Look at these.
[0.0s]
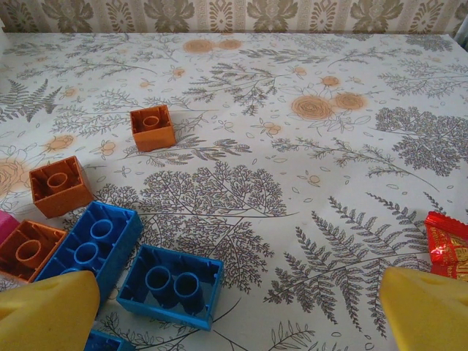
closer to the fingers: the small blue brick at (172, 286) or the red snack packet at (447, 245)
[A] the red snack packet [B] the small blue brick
B
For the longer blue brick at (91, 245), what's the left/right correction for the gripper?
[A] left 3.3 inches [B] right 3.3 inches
A
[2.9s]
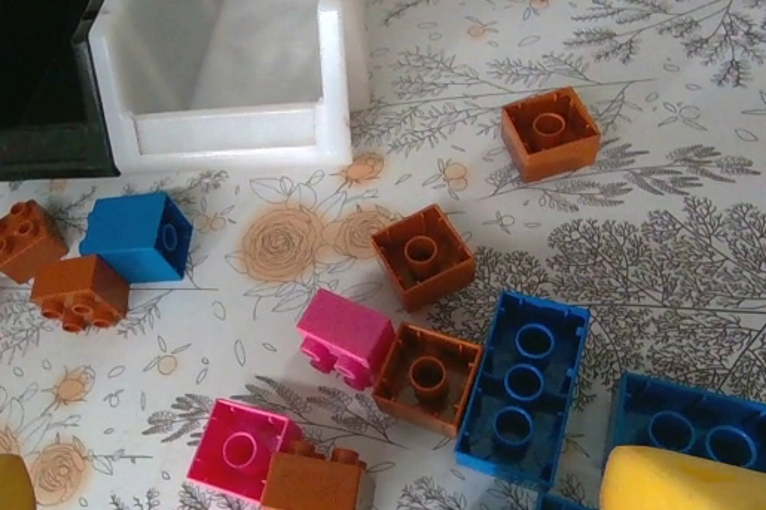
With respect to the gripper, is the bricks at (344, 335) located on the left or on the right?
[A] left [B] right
B
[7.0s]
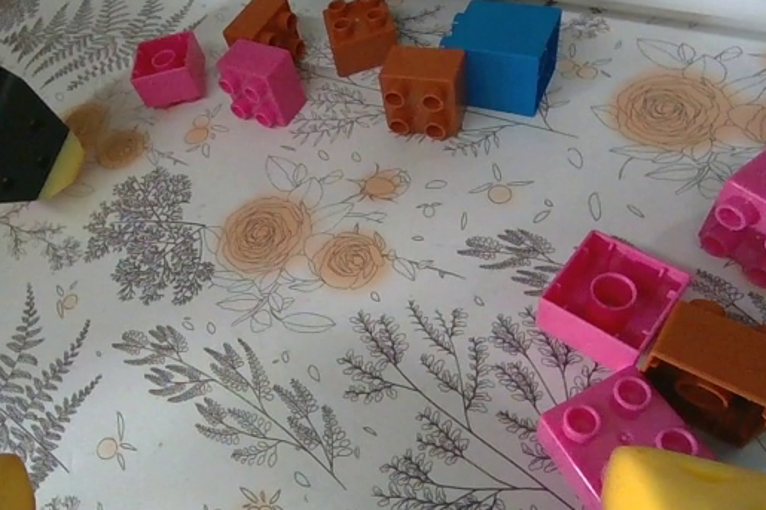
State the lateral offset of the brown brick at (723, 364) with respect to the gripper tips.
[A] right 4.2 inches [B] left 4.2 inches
A
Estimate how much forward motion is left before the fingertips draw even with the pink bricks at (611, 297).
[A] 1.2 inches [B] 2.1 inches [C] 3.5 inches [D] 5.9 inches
C
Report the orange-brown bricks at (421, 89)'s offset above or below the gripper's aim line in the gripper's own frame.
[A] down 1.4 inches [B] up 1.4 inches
B
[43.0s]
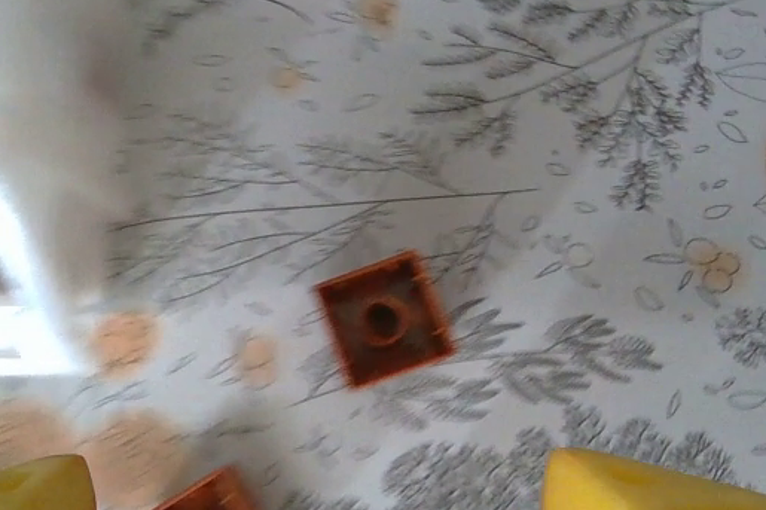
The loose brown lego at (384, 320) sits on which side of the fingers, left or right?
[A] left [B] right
B
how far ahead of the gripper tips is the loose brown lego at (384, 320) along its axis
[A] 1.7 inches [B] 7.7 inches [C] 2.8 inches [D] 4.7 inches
C
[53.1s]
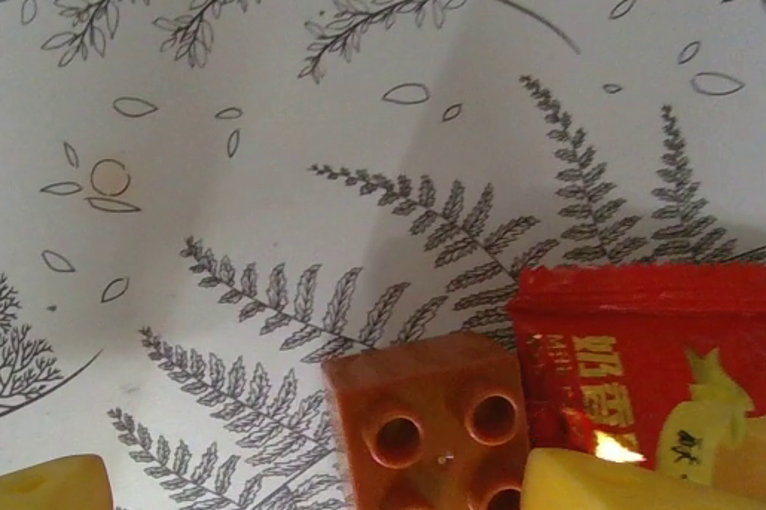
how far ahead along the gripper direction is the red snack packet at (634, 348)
0.5 inches.
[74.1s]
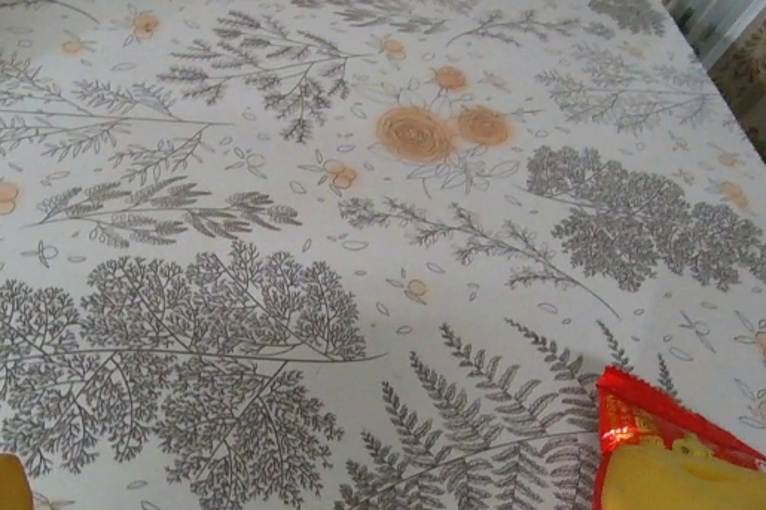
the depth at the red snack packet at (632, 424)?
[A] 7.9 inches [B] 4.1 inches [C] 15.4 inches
A
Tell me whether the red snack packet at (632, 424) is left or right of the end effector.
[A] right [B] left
A
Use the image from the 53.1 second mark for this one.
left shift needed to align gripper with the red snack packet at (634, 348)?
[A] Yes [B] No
B
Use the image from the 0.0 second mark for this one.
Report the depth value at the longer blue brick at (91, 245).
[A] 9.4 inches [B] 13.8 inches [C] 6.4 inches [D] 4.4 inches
C
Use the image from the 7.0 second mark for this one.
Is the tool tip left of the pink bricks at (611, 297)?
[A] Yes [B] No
A
